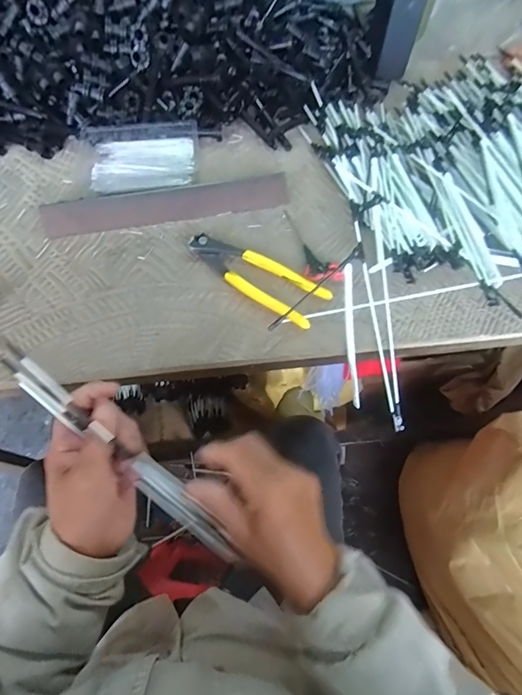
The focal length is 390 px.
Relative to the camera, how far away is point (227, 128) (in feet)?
1.763

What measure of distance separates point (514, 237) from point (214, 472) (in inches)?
14.94

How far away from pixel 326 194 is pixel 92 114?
332mm

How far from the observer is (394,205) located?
443 mm

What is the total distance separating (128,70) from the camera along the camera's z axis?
520 mm

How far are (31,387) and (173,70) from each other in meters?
0.472

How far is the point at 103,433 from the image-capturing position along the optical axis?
28.0 centimetres

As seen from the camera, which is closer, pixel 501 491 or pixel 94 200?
pixel 94 200

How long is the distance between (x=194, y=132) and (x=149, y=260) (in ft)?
0.635

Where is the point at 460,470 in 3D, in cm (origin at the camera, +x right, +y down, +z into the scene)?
(37.9, 23.4, 74.4)

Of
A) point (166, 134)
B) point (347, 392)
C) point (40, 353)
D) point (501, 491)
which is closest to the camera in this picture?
point (40, 353)

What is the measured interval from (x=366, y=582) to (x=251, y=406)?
75.9 centimetres

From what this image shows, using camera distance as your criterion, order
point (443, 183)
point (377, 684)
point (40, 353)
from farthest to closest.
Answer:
point (443, 183) > point (40, 353) > point (377, 684)

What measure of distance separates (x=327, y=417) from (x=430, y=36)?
2.832 feet

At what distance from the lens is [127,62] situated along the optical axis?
0.519m

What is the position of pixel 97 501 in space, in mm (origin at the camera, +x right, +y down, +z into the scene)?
(-114, 108, 274)

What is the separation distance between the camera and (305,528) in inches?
11.11

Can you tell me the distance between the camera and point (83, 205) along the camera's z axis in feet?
1.513

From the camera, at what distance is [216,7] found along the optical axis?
52.0 centimetres

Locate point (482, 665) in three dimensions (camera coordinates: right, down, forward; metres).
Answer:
(0.436, 0.629, 0.774)

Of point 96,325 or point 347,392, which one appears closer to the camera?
point 96,325

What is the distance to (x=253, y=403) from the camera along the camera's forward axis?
40.92 inches
